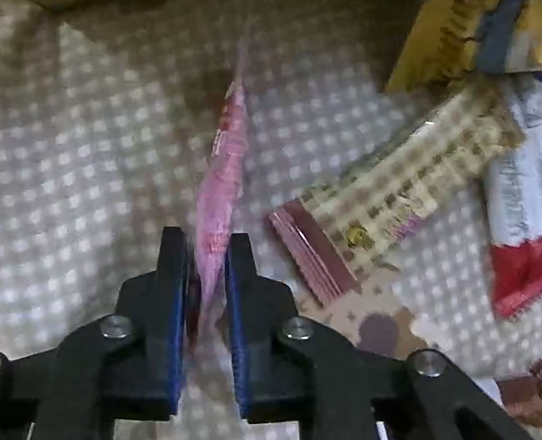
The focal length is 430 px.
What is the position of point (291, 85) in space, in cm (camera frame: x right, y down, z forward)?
(0.8, -4.5, 13.8)

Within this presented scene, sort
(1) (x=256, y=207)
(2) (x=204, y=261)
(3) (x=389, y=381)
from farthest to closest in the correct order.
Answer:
(1) (x=256, y=207) > (2) (x=204, y=261) > (3) (x=389, y=381)

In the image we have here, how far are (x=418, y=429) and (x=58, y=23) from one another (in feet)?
0.524

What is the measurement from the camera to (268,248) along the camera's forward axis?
136 millimetres

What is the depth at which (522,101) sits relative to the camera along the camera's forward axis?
143 millimetres

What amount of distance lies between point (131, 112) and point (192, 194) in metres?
0.034

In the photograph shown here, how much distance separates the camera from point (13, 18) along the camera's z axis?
117 millimetres

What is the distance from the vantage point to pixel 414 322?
5.76 inches

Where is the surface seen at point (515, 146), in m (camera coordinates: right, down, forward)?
(0.094, -0.023, 0.142)

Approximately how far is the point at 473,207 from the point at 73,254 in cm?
14.2

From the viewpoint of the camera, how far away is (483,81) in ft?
0.435

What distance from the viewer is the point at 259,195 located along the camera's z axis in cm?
13.5

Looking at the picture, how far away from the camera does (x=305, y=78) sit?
0.456 ft

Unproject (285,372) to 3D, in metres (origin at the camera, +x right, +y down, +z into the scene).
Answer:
(0.004, 0.029, 0.078)

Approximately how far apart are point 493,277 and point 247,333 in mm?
114

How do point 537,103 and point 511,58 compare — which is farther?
point 537,103

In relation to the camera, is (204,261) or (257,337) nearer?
(257,337)

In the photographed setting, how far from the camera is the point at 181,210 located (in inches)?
5.12

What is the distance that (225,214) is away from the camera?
119 mm

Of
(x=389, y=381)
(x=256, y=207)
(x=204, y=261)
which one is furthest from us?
(x=256, y=207)

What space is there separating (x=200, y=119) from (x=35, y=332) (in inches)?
3.47

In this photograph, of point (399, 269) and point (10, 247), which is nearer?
point (10, 247)
